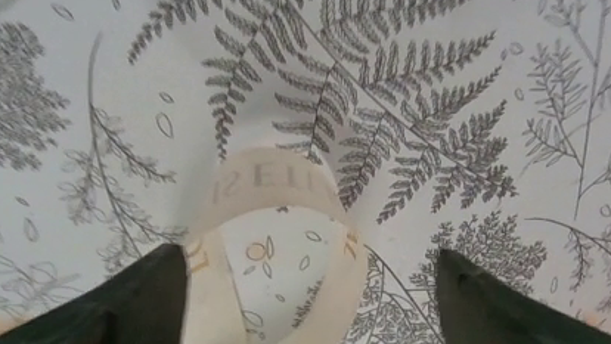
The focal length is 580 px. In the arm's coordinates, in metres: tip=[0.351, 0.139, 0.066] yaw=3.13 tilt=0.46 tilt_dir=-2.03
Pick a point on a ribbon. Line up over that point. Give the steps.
Ribbon: pixel (267, 180)
Going straight down, the gripper lands at: (289, 205)
Gap right in the image ≈ -0.005 m
Gap up in the image ≈ 0.006 m
Image right, in the arm's axes = (cos(yaw), sin(yaw)) = (cos(3.13), sin(3.13)) = (-1.000, 0.012)
Image up, in the arm's axes = (-sin(yaw), cos(yaw)) = (-0.012, -1.000)
Move = gap right × image right + gap up × image up = -0.005 × (-1.000, 0.012) + 0.006 × (-0.012, -1.000) = (0.005, -0.006) m
New position = tip + move = (0.351, 0.139) + (0.005, -0.006) = (0.356, 0.133) m
Distance to move = √(0.005² + (-0.006)²) = 0.008 m
Lined up before the move (within 0.02 m)? 0.008 < 0.02, so yes
